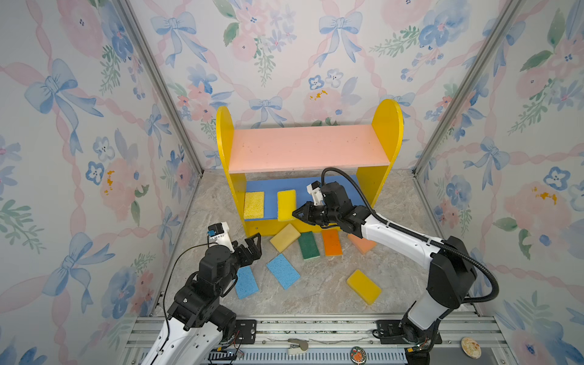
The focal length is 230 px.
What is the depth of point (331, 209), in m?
0.693
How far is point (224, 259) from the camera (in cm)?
51.4
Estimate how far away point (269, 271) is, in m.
0.884
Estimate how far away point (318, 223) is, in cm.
75.5
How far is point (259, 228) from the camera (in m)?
0.993
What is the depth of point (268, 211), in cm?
89.3
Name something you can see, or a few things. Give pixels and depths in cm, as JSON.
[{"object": "orange scrub sponge", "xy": [332, 240], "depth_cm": 96.2}, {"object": "pale yellow sponge", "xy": [288, 234], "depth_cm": 96.1}, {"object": "dark green scrub sponge", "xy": [307, 242], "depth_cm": 94.6}, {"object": "pink upper shelf board", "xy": [362, 151], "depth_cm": 88.6}]
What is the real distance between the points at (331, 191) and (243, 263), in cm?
31.9
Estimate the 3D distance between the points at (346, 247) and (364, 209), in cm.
37.6
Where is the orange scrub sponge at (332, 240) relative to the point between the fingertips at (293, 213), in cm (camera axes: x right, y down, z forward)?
16.1, 12.4, 14.8
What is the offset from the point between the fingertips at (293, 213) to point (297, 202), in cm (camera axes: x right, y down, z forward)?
1.4, -4.0, 1.8
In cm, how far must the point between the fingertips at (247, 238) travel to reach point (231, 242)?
5.0
